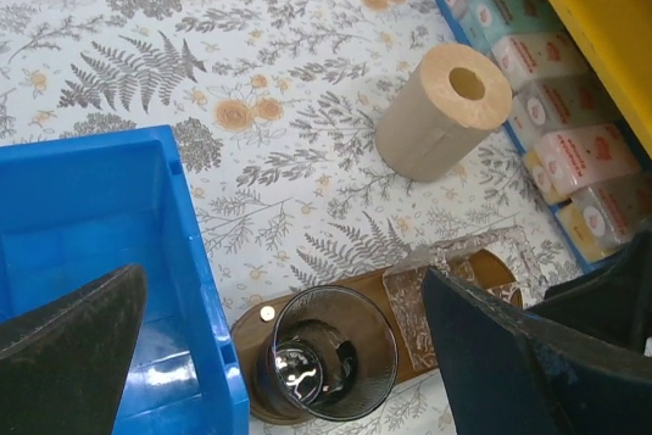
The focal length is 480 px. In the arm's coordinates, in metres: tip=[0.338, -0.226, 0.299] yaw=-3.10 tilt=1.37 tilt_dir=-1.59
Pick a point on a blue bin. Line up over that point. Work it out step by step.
Blue bin: at (43, 217)
Going straight down, the gripper lands at: (186, 393)
Offset right in the picture ≈ -0.132 m
Offset up in the picture ≈ 0.127 m
Picture right, in the arm's axes = (cos(yaw), sin(yaw)) = (cos(-3.10), sin(-3.10)) = (-0.999, -0.042)
Picture up, in the arm's axes = (-sin(yaw), cos(yaw)) = (0.042, -0.999)
Move = offset right × picture right + offset up × picture up = -0.132 × (-0.999, -0.042) + 0.127 × (0.042, -0.999) = (0.137, -0.121) m
New position = tip + move = (0.338, -0.226) + (0.137, -0.121) = (0.475, -0.347) m
Distance to move = √(0.137² + (-0.121)²) = 0.183 m
Lined up already (within 0.02 m)? 0.183 ≥ 0.02, so no
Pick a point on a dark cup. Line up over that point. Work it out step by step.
Dark cup: at (327, 363)
Going straight down, the gripper lands at: (186, 393)
Offset right in the picture ≈ 0.095 m
Offset up in the picture ≈ 0.018 m
Picture right, in the arm's axes = (cos(yaw), sin(yaw)) = (cos(-3.10), sin(-3.10)) = (-0.999, -0.042)
Picture up, in the arm's axes = (-sin(yaw), cos(yaw)) = (0.042, -0.999)
Move = offset right × picture right + offset up × picture up = 0.095 × (-0.999, -0.042) + 0.018 × (0.042, -0.999) = (-0.094, -0.022) m
New position = tip + move = (0.338, -0.226) + (-0.094, -0.022) = (0.244, -0.248) m
Distance to move = √((-0.094)² + (-0.022)²) = 0.097 m
Lined up already (within 0.02 m)? 0.097 ≥ 0.02, so no
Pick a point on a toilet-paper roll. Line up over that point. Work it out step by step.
Toilet-paper roll: at (453, 100)
Going straight down, the gripper lands at: (186, 393)
Offset right in the picture ≈ 0.210 m
Offset up in the picture ≈ 0.259 m
Picture right, in the arm's axes = (cos(yaw), sin(yaw)) = (cos(-3.10), sin(-3.10)) = (-0.999, -0.042)
Picture up, in the arm's axes = (-sin(yaw), cos(yaw)) = (0.042, -0.999)
Move = offset right × picture right + offset up × picture up = 0.210 × (-0.999, -0.042) + 0.259 × (0.042, -0.999) = (-0.199, -0.268) m
New position = tip + move = (0.338, -0.226) + (-0.199, -0.268) = (0.139, -0.494) m
Distance to move = √((-0.199)² + (-0.268)²) = 0.334 m
Lined up already (within 0.02 m)? 0.334 ≥ 0.02, so no
